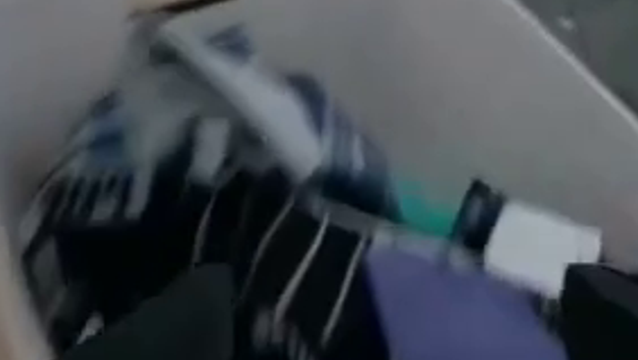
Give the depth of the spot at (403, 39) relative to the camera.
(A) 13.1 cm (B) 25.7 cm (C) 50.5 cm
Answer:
C
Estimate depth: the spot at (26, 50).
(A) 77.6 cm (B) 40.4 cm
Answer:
B
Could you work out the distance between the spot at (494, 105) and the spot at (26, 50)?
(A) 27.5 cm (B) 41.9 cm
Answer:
A
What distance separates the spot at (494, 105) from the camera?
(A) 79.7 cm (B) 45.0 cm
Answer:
B
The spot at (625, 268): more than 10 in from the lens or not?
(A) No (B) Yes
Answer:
B
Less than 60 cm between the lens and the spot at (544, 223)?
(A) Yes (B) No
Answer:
A
